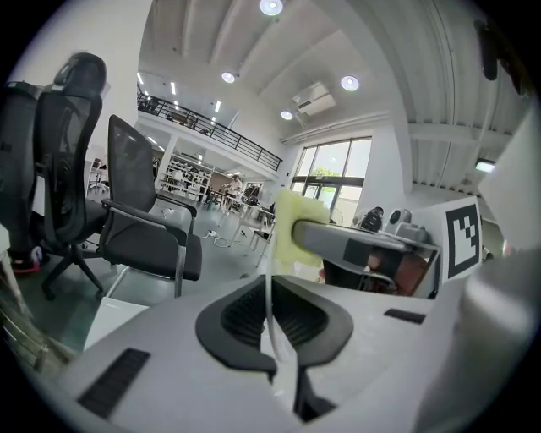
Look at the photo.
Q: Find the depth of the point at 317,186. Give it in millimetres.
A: It's roughly 4913 mm from the lens.
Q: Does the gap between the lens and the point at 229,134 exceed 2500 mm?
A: Yes.
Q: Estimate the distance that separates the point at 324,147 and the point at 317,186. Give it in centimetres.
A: Roughly 186.8 cm.
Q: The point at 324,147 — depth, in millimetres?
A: The point at 324,147 sits about 4985 mm away.
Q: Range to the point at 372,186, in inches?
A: Estimated at 112.0 in.
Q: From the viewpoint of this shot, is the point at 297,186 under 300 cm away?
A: No.
